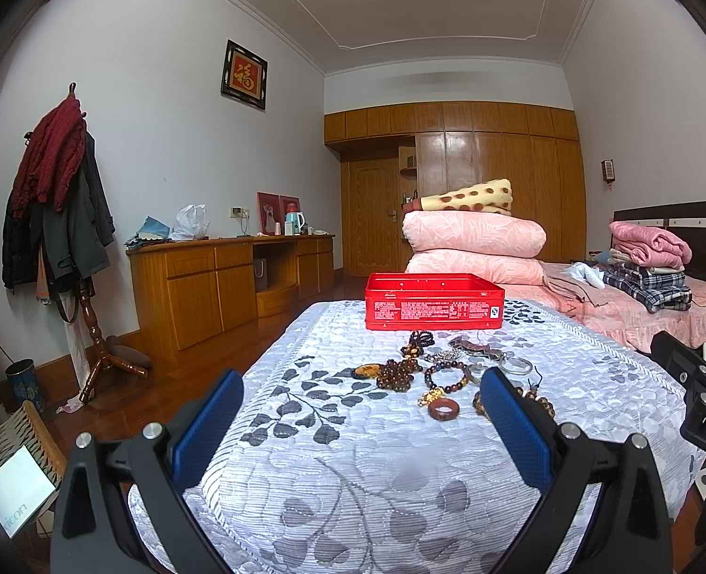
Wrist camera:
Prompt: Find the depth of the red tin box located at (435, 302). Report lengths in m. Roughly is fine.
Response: 0.47 m

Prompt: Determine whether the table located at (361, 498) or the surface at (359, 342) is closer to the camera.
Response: the table located at (361, 498)

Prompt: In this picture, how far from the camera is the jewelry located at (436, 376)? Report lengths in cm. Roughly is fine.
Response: 32 cm

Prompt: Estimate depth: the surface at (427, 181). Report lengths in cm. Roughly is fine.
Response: 353 cm

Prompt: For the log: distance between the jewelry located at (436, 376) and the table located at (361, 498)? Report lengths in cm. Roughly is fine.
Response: 19 cm

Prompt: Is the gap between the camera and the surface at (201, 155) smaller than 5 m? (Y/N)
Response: Y

